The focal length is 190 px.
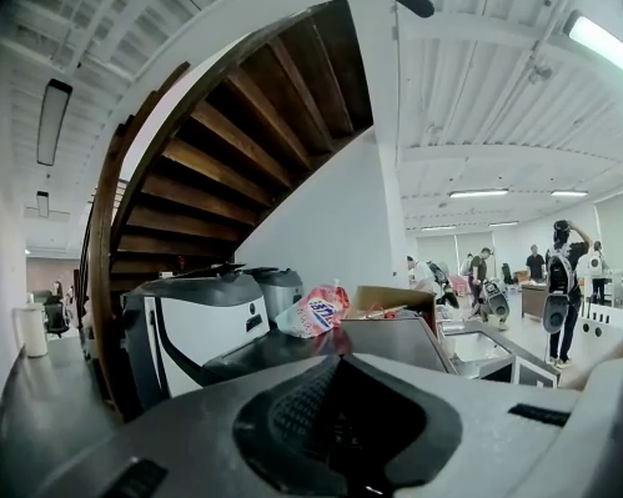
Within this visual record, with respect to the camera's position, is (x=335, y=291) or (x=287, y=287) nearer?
(x=335, y=291)

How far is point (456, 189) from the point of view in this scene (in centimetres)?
289.7

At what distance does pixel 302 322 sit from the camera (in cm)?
61.8

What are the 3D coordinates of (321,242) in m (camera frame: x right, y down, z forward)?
(0.096, -0.062, 1.842)

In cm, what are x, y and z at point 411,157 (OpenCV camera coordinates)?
(126.4, -121.6, 213.7)

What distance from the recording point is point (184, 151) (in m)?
1.03

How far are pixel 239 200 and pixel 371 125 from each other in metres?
1.50

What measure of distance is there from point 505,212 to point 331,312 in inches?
216.32

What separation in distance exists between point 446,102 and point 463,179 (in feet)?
6.12

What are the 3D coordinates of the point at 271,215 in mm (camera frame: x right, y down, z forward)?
(-430, -363, 2022)

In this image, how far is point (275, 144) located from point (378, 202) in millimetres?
1049

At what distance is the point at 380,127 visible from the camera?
60.37 inches

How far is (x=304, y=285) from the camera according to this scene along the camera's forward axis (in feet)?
6.15

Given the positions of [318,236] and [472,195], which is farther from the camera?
[472,195]

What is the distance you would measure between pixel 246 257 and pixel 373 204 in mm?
1483

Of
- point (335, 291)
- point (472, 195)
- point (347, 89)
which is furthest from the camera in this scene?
point (472, 195)

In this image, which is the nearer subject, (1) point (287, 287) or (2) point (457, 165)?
(1) point (287, 287)

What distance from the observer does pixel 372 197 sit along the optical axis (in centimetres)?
172.1

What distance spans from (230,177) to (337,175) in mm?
997

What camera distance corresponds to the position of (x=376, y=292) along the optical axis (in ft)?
3.99

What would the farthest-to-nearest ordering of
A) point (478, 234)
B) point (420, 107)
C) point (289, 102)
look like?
point (478, 234)
point (420, 107)
point (289, 102)

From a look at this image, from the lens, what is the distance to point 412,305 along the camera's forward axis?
1.15 meters

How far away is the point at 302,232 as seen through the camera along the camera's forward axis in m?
1.91
